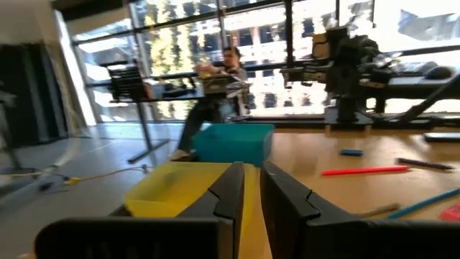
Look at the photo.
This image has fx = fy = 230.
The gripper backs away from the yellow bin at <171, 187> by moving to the right.
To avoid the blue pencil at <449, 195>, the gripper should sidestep left.
